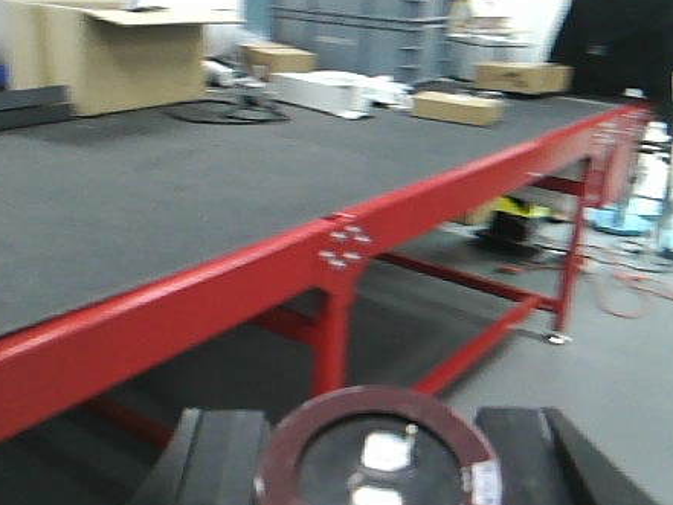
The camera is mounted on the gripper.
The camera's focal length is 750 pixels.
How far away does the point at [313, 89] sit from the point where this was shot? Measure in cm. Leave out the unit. 235.5
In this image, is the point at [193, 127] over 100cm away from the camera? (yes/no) yes
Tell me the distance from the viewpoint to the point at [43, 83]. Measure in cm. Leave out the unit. 194.8
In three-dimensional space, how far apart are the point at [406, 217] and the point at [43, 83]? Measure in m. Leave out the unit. 1.180
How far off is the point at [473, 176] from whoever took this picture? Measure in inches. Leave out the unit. 65.3
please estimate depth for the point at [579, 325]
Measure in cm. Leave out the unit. 275.1
